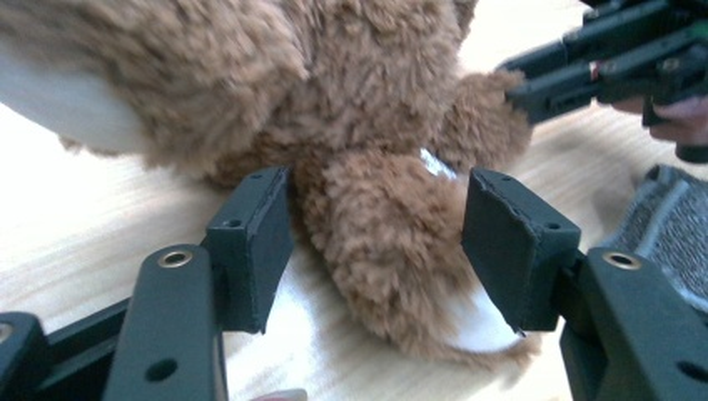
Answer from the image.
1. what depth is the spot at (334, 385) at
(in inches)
5.4 inches
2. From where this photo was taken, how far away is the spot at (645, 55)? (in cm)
17.9 centimeters
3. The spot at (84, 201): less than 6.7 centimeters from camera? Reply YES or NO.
NO
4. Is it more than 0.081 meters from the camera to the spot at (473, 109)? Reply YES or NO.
YES
